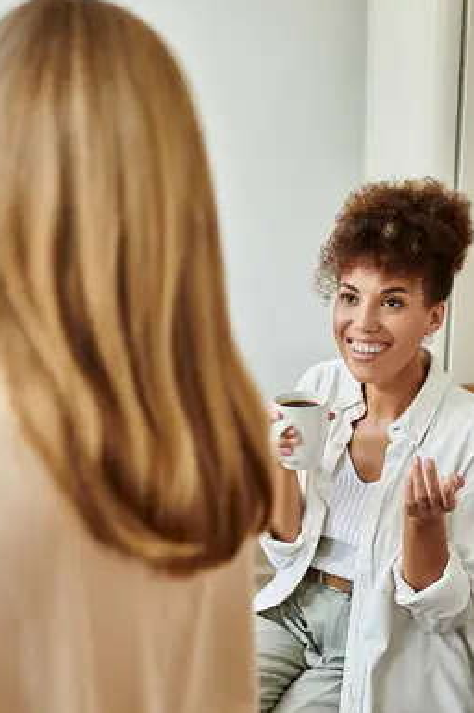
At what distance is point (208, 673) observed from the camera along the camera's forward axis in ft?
2.52

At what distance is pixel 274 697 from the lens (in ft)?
5.10

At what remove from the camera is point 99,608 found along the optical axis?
653 mm

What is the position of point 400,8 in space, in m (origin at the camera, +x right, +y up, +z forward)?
(0.29, 0.61, 1.80)

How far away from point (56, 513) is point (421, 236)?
1.01 m

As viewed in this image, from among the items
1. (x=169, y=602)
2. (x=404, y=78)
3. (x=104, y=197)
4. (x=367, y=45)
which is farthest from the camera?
(x=367, y=45)

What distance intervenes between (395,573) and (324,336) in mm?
987

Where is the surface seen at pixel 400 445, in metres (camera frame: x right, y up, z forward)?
(0.24, -0.13, 1.53)

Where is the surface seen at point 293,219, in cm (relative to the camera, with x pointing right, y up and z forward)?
(12, 30, 229)

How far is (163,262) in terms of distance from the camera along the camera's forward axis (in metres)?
0.62

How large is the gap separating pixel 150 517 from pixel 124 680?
115 millimetres

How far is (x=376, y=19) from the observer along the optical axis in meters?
1.97

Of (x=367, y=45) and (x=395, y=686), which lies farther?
(x=367, y=45)

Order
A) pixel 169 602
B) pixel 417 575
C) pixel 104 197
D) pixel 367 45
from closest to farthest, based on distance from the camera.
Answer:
pixel 104 197, pixel 169 602, pixel 417 575, pixel 367 45

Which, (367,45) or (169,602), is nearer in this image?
(169,602)

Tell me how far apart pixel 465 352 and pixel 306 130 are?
0.67m

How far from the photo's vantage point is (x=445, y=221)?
1.54 metres

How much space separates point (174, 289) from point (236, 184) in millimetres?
1658

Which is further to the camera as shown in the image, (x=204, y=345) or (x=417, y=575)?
(x=417, y=575)

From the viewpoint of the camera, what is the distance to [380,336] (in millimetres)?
1501

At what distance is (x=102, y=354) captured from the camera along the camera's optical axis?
0.61 metres

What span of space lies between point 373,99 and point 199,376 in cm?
151

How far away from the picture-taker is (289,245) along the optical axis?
2.31 meters
